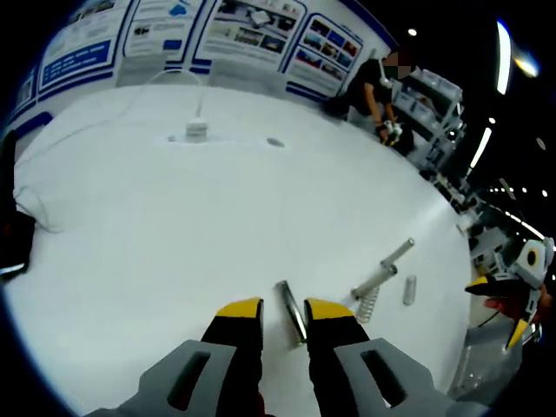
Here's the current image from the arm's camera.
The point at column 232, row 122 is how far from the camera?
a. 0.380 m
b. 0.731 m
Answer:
a
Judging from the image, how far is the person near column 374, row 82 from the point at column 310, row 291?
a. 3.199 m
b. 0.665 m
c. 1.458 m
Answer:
c
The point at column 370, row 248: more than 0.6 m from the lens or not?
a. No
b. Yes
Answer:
a
